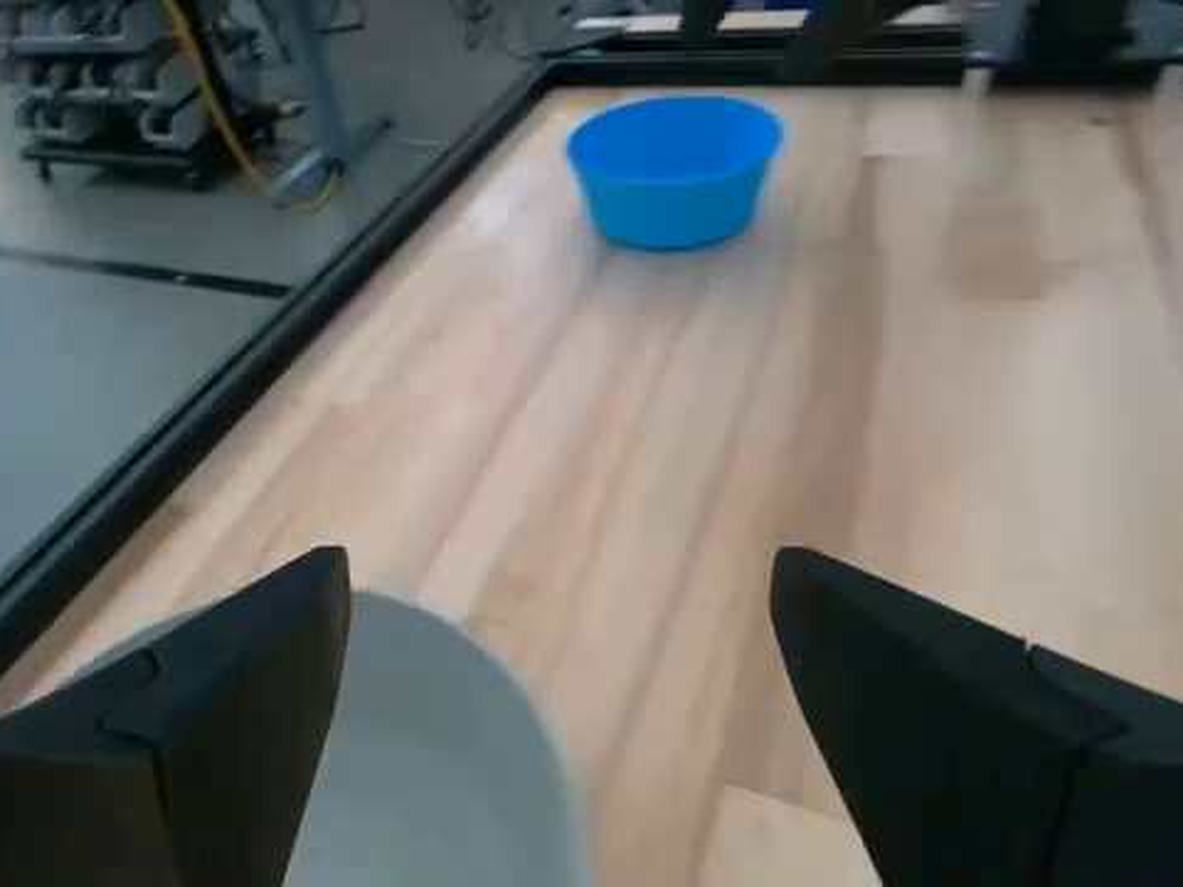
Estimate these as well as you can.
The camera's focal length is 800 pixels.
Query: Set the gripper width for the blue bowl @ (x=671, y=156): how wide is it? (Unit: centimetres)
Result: 10.4 centimetres
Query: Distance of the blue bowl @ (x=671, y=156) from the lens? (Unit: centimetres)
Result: 50.1 centimetres
